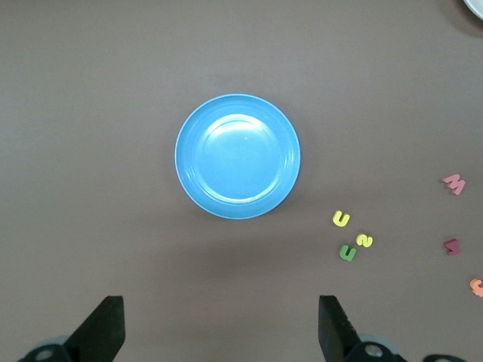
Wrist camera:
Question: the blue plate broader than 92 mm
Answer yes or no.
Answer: Yes

